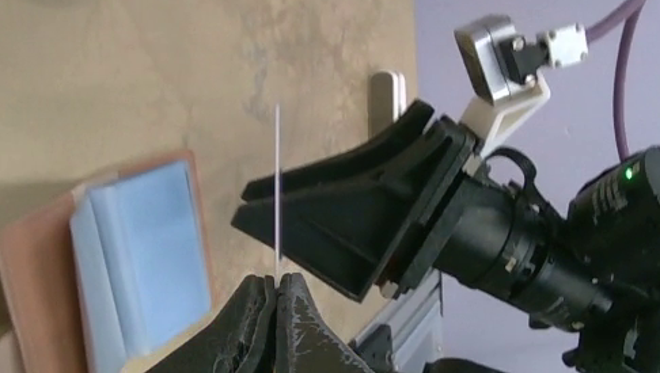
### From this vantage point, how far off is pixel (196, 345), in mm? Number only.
93

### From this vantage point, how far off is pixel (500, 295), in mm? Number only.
326

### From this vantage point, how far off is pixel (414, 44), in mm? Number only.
719

